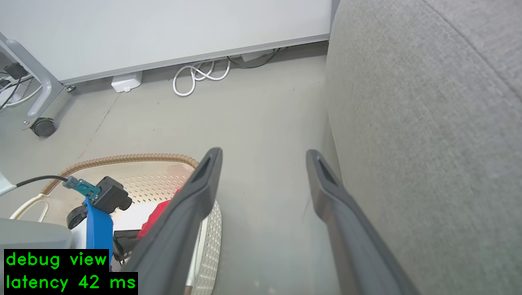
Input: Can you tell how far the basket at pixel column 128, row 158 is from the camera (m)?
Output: 0.346 m.
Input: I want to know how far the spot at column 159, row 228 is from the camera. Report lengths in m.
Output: 0.067 m.
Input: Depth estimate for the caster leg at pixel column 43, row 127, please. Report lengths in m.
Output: 0.651 m.
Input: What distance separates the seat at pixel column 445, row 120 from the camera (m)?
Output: 0.111 m.
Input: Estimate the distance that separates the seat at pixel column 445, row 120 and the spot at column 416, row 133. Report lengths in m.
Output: 0.019 m.
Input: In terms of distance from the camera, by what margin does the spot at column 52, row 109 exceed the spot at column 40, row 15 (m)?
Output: 0.220 m.
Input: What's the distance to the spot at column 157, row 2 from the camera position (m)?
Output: 0.528 m.
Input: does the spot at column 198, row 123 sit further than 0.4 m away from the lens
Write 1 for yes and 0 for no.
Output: 1
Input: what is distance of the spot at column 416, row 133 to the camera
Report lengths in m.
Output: 0.129 m.
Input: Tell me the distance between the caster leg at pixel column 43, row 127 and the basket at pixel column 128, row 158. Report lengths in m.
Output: 0.568 m.
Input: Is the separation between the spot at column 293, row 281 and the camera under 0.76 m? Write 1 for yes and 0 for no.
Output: 1
